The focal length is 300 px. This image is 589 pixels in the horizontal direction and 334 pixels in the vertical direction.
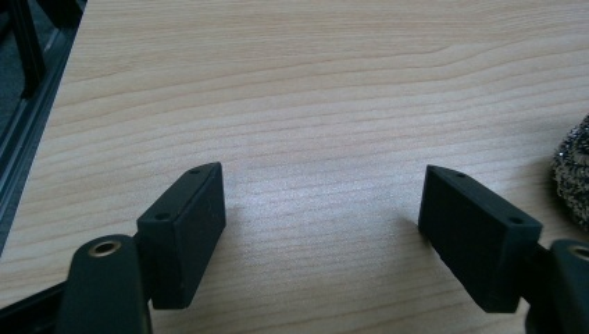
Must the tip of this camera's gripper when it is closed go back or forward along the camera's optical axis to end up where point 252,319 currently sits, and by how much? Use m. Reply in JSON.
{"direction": "back", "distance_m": 0.019}

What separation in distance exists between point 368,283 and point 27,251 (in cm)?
11.6

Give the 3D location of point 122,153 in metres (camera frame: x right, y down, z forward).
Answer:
(-0.069, -0.005, 0.121)

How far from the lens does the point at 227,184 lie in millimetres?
116

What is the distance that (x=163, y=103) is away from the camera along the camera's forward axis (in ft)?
0.44

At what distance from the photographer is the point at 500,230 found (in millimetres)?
62

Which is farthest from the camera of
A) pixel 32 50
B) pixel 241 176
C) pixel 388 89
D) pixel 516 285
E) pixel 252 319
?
pixel 32 50

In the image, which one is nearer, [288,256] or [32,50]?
[288,256]

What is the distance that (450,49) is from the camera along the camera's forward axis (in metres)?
0.15

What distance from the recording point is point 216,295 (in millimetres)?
97

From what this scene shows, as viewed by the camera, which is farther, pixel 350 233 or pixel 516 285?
pixel 350 233

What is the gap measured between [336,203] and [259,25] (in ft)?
0.35

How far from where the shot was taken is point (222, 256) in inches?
4.05

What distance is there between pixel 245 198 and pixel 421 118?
0.08 metres

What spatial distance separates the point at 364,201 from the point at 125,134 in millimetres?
102

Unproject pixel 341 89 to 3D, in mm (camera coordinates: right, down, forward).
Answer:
(22, -35, 139)

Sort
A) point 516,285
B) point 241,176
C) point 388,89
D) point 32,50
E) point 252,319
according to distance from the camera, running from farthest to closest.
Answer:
point 32,50 → point 388,89 → point 241,176 → point 252,319 → point 516,285

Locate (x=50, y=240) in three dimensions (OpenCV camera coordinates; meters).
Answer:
(-0.085, 0.026, 0.104)

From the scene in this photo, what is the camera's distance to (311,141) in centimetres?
12.6

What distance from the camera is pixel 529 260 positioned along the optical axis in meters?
0.06

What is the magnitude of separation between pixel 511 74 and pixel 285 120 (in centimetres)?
11.3

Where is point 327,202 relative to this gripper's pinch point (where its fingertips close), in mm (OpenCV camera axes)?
(2, 7, 1)

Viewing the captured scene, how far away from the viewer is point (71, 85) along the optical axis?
13.8 cm

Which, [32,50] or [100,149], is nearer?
[100,149]

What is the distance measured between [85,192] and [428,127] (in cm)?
14.1

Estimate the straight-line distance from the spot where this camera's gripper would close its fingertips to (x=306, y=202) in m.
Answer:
0.009

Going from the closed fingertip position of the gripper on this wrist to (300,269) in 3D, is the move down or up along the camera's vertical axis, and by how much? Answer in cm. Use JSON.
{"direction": "down", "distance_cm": 2.8}
